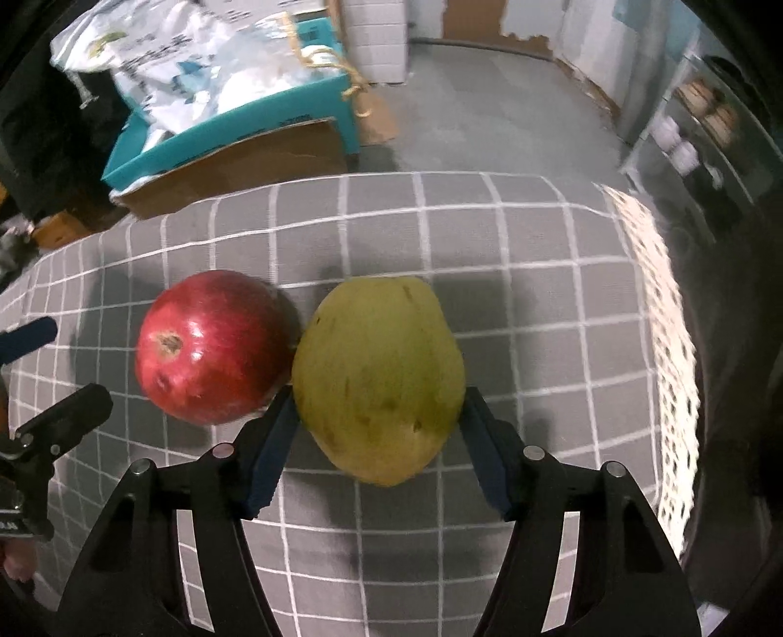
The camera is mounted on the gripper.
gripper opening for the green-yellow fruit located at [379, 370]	6.0 centimeters
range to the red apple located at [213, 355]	9.5 centimeters
